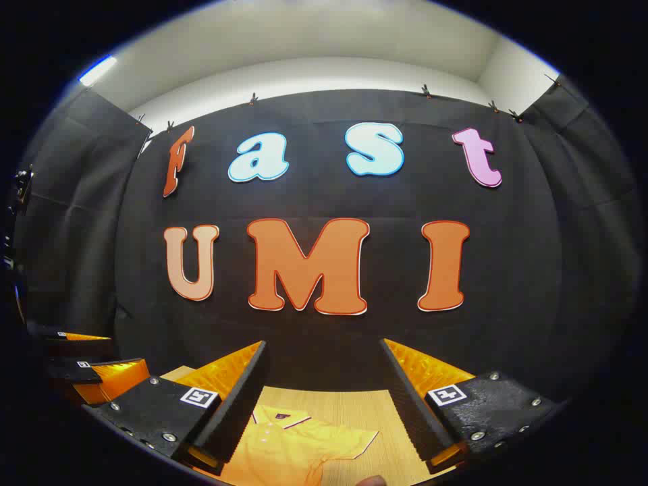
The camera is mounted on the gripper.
Give me the direct distance from pixel (x=281, y=347) to pixel (x=483, y=176). Use inches. Roughly is fine. Leave out the unit. -> 36
What's the depth to pixel (x=434, y=146)? Use inches. Roughly is fine. Leave out the unit. -> 22
Of pixel (x=200, y=360) and pixel (x=480, y=175), which sits deeper in the scene? -> pixel (x=200, y=360)
What's the camera's distance to pixel (x=167, y=310)? Use inches. Roughly is fine. Leave out the unit. -> 24
How far is pixel (x=223, y=249) away from pixel (x=167, y=310)? Use inches. Roughly is fine. Leave out the unit. -> 15
the depth at pixel (x=483, y=176)? Use inches. Roughly is fine. Leave out the unit. -> 20
In this image, is pixel (x=223, y=249) over 13 inches away from the camera? (Y/N) -> Y
Pixel (x=281, y=347) — depth? Use inches. Roughly is fine. Leave out the unit. -> 24
